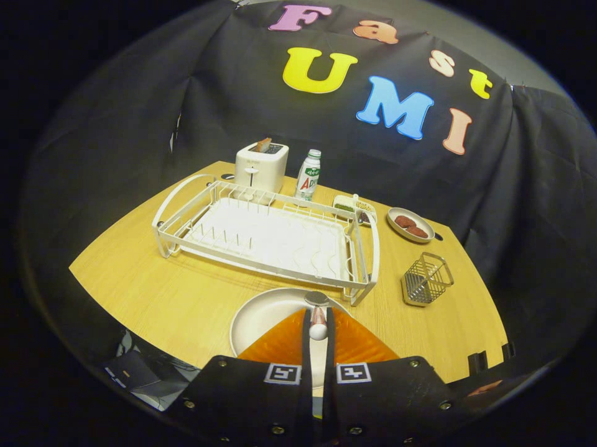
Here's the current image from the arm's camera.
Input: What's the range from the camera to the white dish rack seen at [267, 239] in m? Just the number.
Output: 0.452
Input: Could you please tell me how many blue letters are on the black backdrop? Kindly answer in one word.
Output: One
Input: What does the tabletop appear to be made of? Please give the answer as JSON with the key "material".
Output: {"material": "wood"}
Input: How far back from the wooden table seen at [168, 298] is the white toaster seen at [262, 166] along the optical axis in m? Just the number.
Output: 0.212
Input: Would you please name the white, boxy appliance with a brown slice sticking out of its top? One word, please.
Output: Toaster
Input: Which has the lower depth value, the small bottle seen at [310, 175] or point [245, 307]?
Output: point [245, 307]
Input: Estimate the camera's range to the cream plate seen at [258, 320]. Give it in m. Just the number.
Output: 0.266
